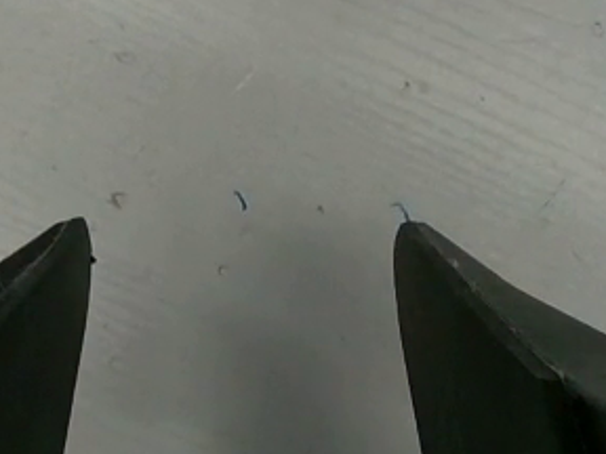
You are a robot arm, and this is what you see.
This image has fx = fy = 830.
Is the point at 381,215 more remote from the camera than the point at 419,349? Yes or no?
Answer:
yes
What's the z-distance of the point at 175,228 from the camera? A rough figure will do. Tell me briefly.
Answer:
The camera is 204 mm from the point at 175,228.
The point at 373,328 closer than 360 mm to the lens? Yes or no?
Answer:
yes
